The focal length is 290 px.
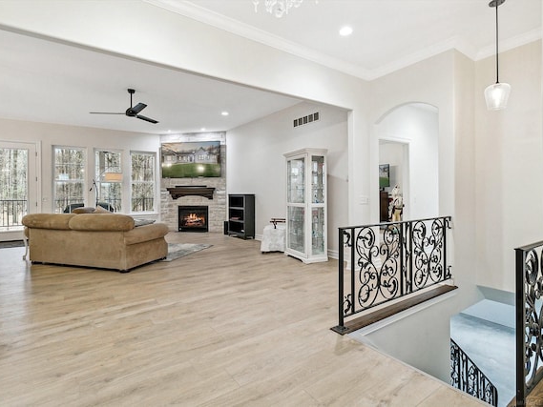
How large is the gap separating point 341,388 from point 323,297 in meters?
1.49

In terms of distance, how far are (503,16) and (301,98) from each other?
2.34 m

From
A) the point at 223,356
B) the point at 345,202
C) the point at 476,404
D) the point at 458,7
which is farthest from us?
the point at 345,202

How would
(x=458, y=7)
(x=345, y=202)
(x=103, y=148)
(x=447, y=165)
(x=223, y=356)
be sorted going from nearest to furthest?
(x=223, y=356) → (x=458, y=7) → (x=447, y=165) → (x=345, y=202) → (x=103, y=148)

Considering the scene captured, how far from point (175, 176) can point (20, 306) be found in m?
6.24

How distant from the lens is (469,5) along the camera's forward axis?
305 cm

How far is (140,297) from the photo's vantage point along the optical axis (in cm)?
321

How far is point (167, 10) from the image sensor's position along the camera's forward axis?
2796 mm

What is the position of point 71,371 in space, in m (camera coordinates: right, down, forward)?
(-1.34, 1.12, 1.89)

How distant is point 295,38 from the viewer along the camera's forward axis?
140 inches

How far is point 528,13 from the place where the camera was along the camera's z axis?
10.5 ft

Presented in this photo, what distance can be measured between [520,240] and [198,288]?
4.13m

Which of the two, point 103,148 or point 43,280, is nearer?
point 43,280

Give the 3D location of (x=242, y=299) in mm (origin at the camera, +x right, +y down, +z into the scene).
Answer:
(-319, 1062, 3181)

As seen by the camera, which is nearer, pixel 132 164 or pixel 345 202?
pixel 345 202

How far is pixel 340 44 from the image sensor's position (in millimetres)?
3748

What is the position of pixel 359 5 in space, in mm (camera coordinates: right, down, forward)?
(892, -2024, 2981)

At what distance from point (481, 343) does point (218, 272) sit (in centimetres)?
538

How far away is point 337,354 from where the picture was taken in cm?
215

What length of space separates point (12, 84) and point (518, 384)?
289 inches

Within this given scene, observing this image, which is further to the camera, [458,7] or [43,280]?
[43,280]

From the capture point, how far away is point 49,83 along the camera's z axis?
483 centimetres

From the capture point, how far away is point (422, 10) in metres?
3.12
